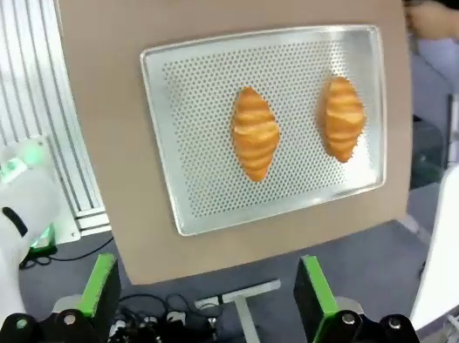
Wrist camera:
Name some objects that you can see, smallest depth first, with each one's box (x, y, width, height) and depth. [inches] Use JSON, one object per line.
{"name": "golden brown croissant", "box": [232, 87, 48, 95], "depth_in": 17.8}
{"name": "perforated metal tray", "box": [140, 25, 246, 211], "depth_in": 18.2}
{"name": "golden brown croissant", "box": [319, 77, 47, 86], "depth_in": 18.3}

